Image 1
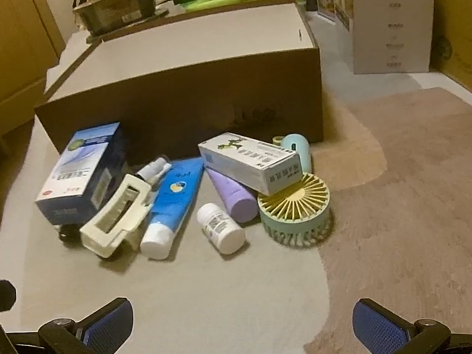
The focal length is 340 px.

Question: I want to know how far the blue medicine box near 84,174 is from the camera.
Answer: approx. 30.8 centimetres

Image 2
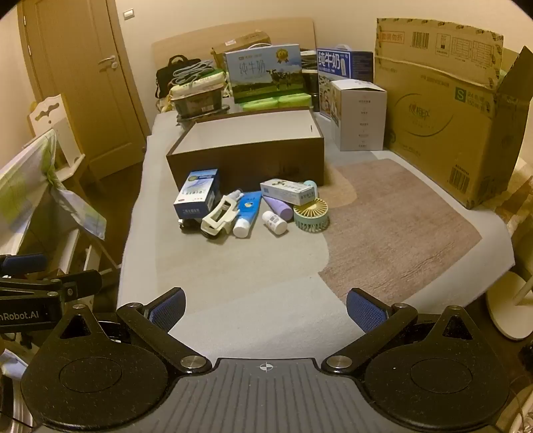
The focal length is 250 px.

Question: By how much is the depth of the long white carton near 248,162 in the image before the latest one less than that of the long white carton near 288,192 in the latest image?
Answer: 15.7 centimetres

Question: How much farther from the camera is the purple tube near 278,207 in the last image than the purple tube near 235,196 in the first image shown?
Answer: 16.1 centimetres

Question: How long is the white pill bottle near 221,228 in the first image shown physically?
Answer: approx. 5.3 centimetres

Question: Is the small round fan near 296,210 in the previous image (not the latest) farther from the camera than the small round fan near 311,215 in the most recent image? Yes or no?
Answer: no

